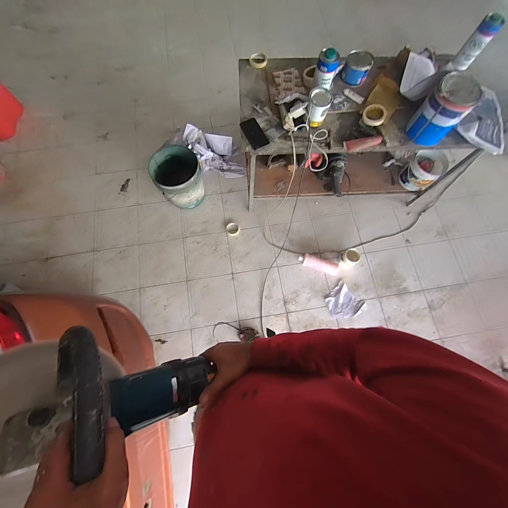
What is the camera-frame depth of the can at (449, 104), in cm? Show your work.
Edges: (472, 76), (413, 143)
True size parallel to the image plane ~ 38.5 cm
Size in pixels = sqrt((472 - 413)**2 + (143 - 76)**2) = 89 px
Focal length ~ 230 px
Distance = focal length * true size / size in pixels = 230 * 38.5 / 89 = 99.5 cm
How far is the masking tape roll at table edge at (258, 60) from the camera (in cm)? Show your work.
Edges: (249, 60), (267, 60)
True size parallel to the image plane ~ 9.9 cm
Size in pixels = 267 - 249 = 18 px
Distance = focal length * true size / size in pixels = 230 * 9.9 / 18 = 126.5 cm
